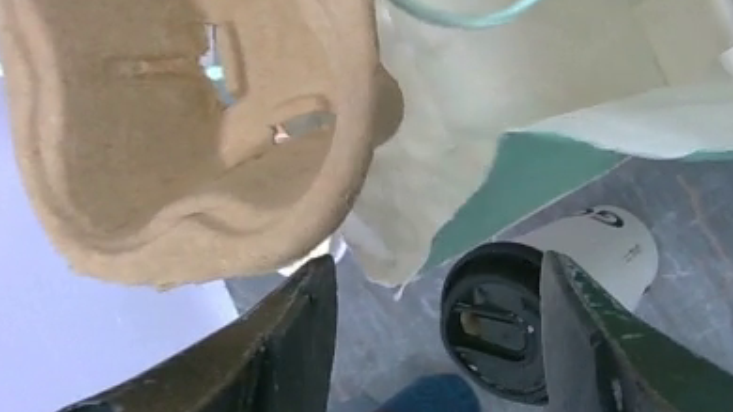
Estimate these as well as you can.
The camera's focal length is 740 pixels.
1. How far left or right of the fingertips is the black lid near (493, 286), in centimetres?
Right 2.5 cm.
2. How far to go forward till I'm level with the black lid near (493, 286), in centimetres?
11.0 cm.
